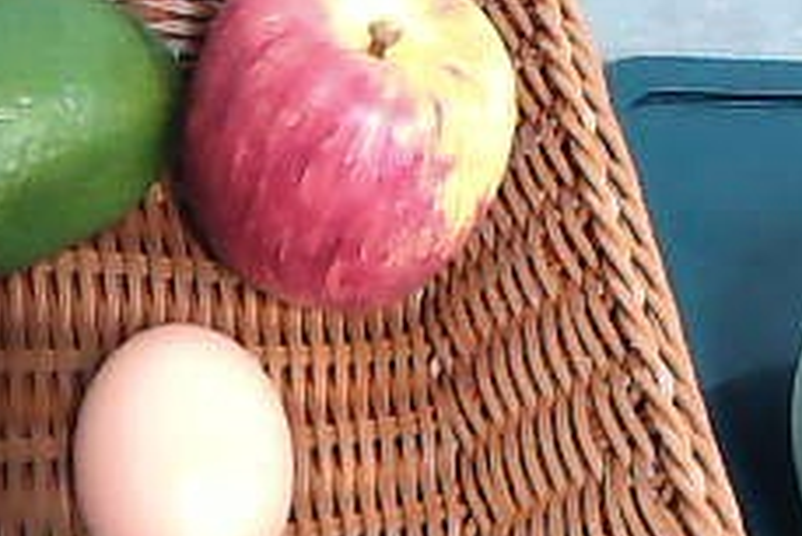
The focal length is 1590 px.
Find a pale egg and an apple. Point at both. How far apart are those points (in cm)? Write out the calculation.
Pale egg: at (183, 429), depth ≈ 31.2 cm
Apple: at (348, 138), depth ≈ 32.0 cm
Difference across the image ≈ 6.7 cm
Depth difference = 32.0 - 31.2 = 0.8 cm
Distance = sqrt(difference across the image^2 + depth difference^2) = sqrt(6.7^2 + 0.8^2) = 6.7 cm
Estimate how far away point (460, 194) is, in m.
0.338
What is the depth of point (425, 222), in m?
0.337
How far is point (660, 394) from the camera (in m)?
0.336
